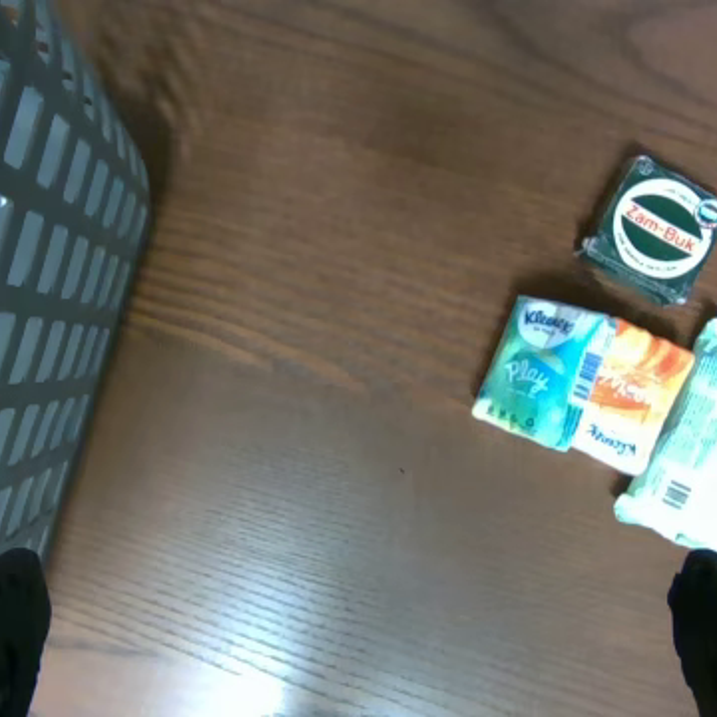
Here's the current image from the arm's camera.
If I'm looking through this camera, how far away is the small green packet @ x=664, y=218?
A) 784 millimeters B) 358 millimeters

B)

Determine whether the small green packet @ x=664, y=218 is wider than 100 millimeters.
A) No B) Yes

A)

